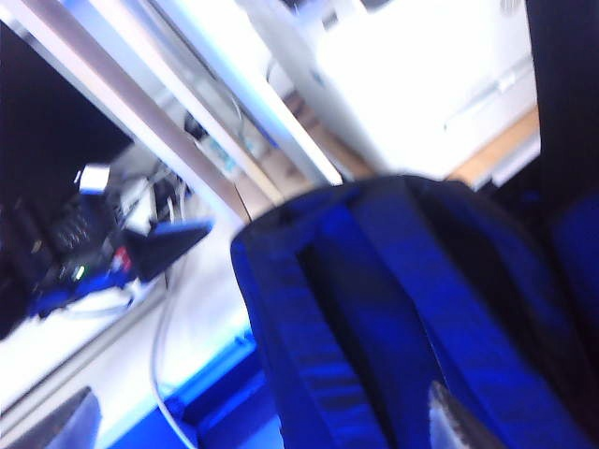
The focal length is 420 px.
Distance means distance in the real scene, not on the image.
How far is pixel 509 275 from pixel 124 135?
2.560 feet

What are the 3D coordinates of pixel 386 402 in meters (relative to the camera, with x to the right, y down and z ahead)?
(0.082, 0.182, 0.432)

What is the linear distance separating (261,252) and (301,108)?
1.825 feet

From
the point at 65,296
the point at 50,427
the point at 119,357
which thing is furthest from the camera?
the point at 119,357

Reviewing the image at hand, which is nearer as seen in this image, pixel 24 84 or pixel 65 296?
pixel 65 296

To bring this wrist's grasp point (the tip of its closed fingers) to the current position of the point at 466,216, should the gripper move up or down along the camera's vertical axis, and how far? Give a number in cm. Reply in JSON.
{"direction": "up", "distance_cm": 4.3}

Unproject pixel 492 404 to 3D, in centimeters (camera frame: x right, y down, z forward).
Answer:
(16.7, 16.1, 38.0)

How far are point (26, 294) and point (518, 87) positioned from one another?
0.602m

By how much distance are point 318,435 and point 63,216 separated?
73.2cm

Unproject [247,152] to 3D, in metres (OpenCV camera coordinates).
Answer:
(-0.078, -0.095, 0.577)

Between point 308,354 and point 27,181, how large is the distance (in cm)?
73.8

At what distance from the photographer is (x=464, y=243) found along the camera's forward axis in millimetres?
362

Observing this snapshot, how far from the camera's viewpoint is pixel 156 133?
0.518 m

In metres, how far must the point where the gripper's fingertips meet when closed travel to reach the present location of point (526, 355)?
0.333

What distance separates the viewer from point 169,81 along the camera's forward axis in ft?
1.632

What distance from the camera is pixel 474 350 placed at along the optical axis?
14.51 inches

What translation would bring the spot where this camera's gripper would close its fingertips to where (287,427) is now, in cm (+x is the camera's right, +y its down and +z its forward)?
(-1.1, 19.7, 39.5)

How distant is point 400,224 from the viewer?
0.356m

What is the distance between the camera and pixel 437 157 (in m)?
0.543

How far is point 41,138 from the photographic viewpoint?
836 mm

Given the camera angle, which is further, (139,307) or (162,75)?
(139,307)

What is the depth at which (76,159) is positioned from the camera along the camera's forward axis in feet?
2.860

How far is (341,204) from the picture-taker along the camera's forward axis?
0.386 meters

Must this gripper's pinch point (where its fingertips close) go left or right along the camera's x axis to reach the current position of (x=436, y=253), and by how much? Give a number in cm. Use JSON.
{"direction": "right", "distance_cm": 11.7}

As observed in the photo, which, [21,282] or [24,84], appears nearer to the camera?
[21,282]

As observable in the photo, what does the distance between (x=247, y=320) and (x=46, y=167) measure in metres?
0.587

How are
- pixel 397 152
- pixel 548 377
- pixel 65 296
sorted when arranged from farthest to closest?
pixel 397 152 → pixel 65 296 → pixel 548 377
